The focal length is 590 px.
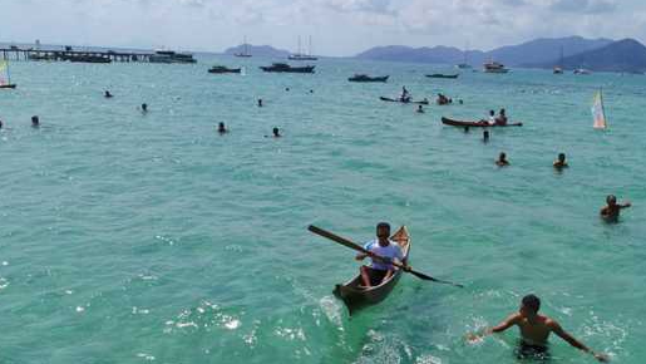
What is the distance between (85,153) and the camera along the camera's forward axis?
103 ft

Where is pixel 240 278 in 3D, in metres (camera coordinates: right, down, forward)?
(-2.09, 2.44, 15.23)

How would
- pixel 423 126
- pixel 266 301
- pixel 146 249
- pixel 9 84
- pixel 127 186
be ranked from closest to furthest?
pixel 266 301, pixel 146 249, pixel 127 186, pixel 423 126, pixel 9 84

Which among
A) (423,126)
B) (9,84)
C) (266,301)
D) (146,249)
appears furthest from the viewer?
(9,84)

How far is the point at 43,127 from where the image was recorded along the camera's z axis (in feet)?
131

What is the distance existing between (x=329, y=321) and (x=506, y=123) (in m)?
36.7

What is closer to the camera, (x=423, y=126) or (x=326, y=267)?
(x=326, y=267)

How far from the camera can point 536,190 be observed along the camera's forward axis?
24.9m

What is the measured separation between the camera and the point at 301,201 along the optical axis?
898 inches

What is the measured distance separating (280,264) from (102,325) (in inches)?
198

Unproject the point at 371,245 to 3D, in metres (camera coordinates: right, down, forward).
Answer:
(1.18, 1.52, 14.14)

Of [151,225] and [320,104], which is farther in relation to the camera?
[320,104]

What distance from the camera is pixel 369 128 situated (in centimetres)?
4492

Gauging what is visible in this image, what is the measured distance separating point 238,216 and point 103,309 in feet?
25.4

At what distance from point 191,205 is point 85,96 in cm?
4814

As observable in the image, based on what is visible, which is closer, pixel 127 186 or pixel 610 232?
pixel 610 232

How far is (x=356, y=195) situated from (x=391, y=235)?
5.91m

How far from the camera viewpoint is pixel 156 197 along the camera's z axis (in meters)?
22.8

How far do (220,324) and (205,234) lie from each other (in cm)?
621

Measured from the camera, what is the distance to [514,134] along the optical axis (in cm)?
4280

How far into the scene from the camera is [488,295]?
46.6ft

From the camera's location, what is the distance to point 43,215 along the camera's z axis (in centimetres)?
2009

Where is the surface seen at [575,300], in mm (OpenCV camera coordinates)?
(6040, 2845, 13794)
